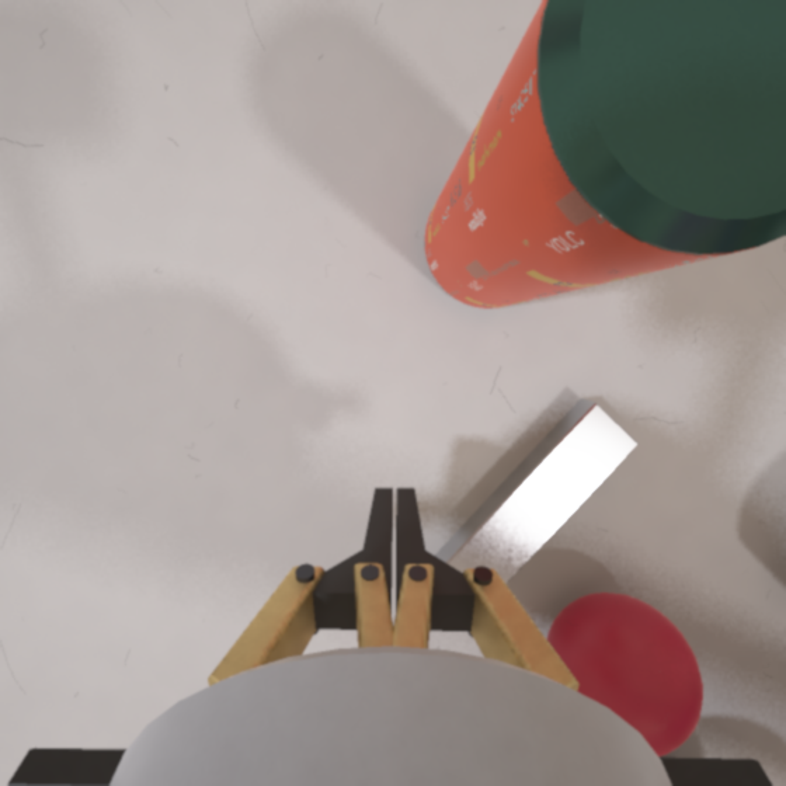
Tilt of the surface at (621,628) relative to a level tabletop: 66 deg
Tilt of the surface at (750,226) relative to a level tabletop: 45 deg
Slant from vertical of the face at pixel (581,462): 90 deg
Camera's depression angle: 83 deg
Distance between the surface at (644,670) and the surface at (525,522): 0.062 m
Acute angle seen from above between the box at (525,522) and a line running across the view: 48 deg
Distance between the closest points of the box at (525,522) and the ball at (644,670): 0.025 m
